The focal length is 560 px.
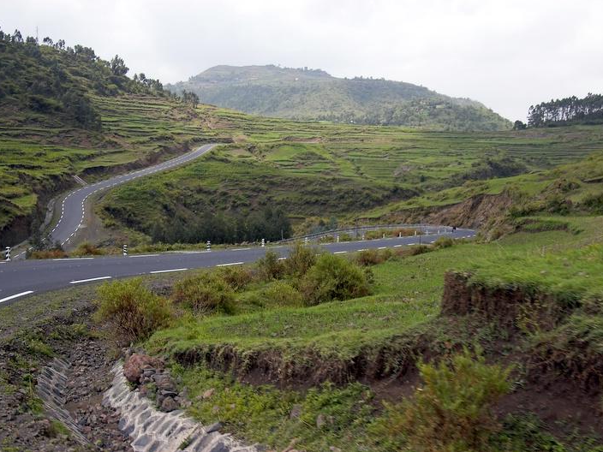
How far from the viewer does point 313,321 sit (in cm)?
1088

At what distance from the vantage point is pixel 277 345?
27.6ft

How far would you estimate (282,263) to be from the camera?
61.8ft

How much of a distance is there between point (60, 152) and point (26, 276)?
5548cm

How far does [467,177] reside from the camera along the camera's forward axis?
79.5 m

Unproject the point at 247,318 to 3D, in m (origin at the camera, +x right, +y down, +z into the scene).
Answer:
(-1.13, 1.96, 11.76)

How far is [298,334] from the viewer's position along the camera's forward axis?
32.3 ft

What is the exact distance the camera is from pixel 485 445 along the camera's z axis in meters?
5.07

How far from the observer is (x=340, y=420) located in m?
6.57

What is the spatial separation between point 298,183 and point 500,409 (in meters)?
71.0

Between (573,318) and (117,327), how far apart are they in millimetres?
9369

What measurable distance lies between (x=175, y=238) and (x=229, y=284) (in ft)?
83.9

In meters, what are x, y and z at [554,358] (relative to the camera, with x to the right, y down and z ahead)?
(2.55, 1.33, 5.59)

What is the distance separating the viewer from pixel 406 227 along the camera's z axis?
46.6m

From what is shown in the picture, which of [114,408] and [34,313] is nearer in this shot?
[114,408]

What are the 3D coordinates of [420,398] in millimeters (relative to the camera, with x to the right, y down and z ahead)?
(1143, 1651, 5314)

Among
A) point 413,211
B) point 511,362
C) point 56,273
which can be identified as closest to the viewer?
point 511,362

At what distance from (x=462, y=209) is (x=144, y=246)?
109ft

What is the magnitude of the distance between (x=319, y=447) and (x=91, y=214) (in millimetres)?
50907

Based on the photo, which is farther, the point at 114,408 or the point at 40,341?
the point at 40,341

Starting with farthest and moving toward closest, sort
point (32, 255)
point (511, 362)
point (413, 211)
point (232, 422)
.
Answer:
point (413, 211) > point (32, 255) > point (232, 422) > point (511, 362)

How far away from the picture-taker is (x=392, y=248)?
27132 mm

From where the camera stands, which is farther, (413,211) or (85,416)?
(413,211)
